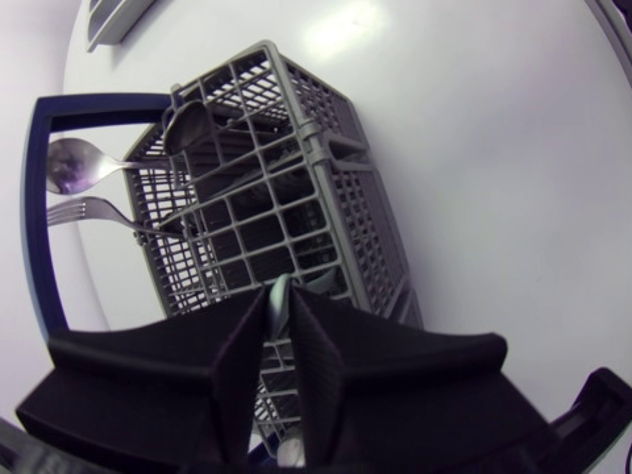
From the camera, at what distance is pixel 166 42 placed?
0.973 feet

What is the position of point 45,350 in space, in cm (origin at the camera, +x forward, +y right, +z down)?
(38.3, -53.1, 25.1)

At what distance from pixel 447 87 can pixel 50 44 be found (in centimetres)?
99.5

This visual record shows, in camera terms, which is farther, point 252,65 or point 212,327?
point 252,65

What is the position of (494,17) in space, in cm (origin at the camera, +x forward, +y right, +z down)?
(15.5, 14.9, -16.4)

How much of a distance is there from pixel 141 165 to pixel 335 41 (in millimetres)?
188

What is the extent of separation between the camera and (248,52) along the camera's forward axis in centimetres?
11.8

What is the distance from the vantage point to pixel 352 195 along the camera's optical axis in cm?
15.7

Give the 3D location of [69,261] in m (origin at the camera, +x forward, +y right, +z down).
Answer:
(0.488, -0.533, 0.066)

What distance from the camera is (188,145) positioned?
0.14 m

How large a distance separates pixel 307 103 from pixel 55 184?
0.18 meters

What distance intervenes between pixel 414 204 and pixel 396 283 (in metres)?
0.07

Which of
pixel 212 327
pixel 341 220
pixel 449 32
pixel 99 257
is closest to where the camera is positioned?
pixel 212 327

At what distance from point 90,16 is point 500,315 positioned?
0.69 meters

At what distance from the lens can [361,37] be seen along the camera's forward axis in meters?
0.21

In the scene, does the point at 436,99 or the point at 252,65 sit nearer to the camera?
the point at 252,65

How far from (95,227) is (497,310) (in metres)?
0.63

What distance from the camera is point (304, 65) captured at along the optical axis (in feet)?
0.76

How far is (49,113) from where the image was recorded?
76 millimetres

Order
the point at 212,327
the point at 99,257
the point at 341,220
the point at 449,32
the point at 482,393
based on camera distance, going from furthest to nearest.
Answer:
the point at 99,257
the point at 449,32
the point at 341,220
the point at 212,327
the point at 482,393

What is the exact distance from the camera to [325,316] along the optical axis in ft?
0.23

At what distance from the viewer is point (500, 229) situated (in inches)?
7.68

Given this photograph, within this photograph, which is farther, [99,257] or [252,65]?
[99,257]
